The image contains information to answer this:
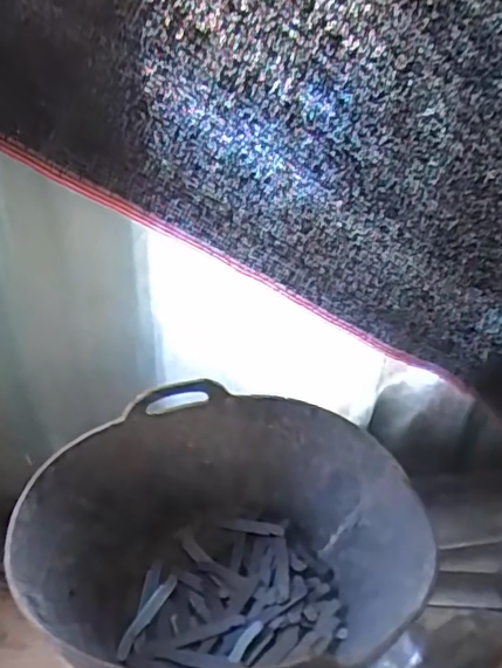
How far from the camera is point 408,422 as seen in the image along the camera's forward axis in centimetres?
129.3

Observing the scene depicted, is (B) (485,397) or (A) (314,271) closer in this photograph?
(A) (314,271)

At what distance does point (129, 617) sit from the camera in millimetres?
786

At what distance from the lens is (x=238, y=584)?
31.76 inches

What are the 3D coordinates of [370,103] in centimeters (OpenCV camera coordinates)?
(13.6, -26.3, 75.7)

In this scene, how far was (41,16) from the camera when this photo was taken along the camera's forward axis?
61.5cm

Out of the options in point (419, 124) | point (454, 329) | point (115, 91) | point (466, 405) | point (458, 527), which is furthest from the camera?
point (458, 527)

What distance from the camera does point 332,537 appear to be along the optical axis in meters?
0.828

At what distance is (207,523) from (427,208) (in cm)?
51.5

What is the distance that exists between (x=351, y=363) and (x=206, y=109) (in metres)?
0.567

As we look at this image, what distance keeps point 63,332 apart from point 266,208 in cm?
39.4

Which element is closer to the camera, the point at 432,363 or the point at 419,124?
the point at 419,124

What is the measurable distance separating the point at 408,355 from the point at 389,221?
26.6 centimetres

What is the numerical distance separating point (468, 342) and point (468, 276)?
161mm

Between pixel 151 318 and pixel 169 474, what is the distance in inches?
11.37

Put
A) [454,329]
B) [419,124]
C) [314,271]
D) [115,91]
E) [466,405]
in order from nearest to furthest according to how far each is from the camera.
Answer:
[115,91] → [419,124] → [314,271] → [454,329] → [466,405]

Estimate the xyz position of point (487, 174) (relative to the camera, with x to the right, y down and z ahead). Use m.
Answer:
(0.311, -0.209, 0.867)

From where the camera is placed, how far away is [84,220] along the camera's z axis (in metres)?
0.860

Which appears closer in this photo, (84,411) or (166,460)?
(166,460)

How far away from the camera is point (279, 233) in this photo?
0.828 meters

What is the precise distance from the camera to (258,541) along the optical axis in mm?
851

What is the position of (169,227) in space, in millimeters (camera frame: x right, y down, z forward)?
(-93, -121, 756)

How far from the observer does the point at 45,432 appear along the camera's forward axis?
112.6 centimetres
